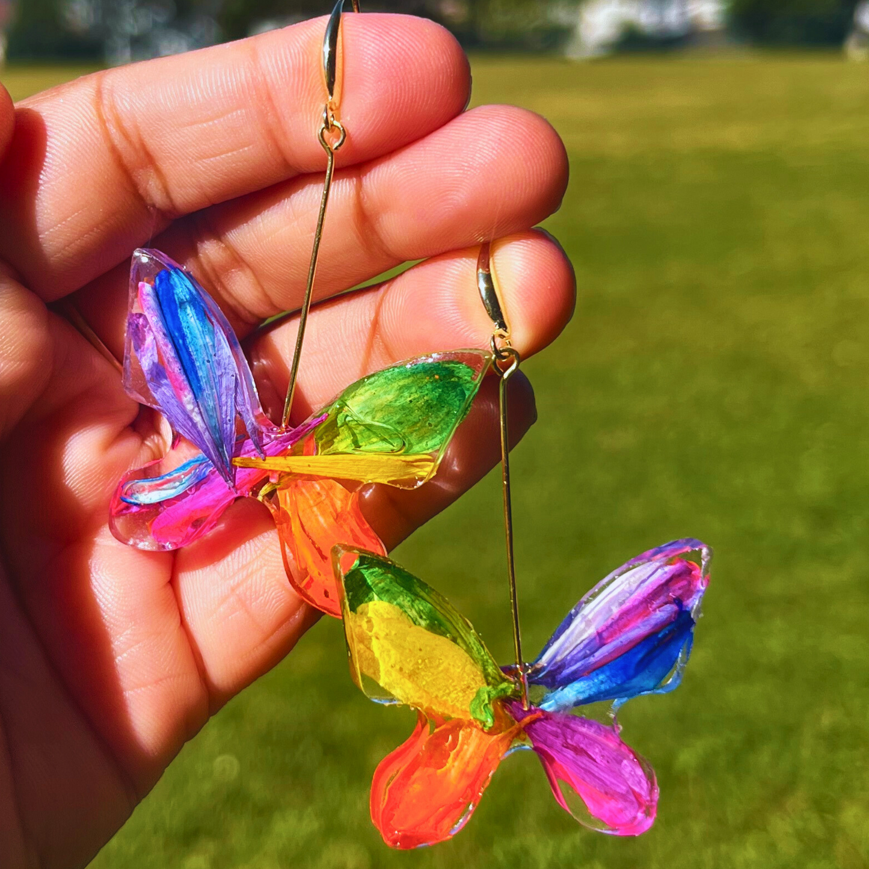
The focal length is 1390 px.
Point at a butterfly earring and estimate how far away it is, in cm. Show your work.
Position in the image: (519, 693)
Opposite edges: (393, 845), (675, 540)
Size in the image = √((675 − 393)² + (845 − 540)²) = 415 px
Physical size ≈ 4.1 cm
Depth = focal length × physical size / size in the image = 1390 × 4.1 / 415 = 13.7 cm
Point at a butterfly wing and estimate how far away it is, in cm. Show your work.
Position in the image: (390, 423)
Opposite edges: (240, 465), (491, 361)
Size in the image = √((491 − 240)² + (465 − 361)²) = 272 px
Physical size ≈ 2.7 cm
Depth = focal length × physical size / size in the image = 1390 × 2.7 / 272 = 13.8 cm
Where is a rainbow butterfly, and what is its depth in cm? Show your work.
Position in the image: (261, 450)
Opposite edges: (128, 393), (433, 474)
Size in the image = √((433 − 128)² + (474 − 393)²) = 316 px
Physical size ≈ 3.3 cm
Depth = focal length × physical size / size in the image = 1390 × 3.3 / 316 = 14.5 cm
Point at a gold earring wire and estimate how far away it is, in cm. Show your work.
Position in the image: (505, 374)
Opposite edges: (488, 242), (522, 707)
Size in the image = √((522 − 488)² + (707 − 242)²) = 466 px
Physical size ≈ 5.1 cm
Depth = focal length × physical size / size in the image = 1390 × 5.1 / 466 = 15.2 cm
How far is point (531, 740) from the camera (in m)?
0.141
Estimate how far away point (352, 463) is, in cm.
13.8
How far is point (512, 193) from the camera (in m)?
0.152
